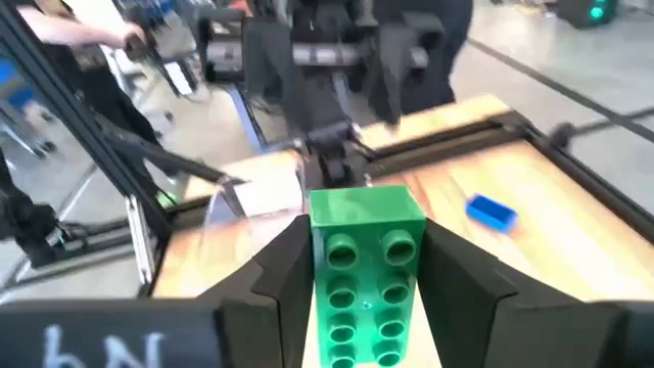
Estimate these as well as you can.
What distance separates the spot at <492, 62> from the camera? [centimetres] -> 275.8 cm.
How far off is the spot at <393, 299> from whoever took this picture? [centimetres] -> 9.9 cm.
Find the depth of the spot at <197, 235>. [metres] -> 0.638 m.
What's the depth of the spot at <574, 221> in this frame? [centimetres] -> 46.6 cm.
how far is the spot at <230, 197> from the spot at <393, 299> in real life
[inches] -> 21.3 in.
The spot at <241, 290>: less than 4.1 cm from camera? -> No.
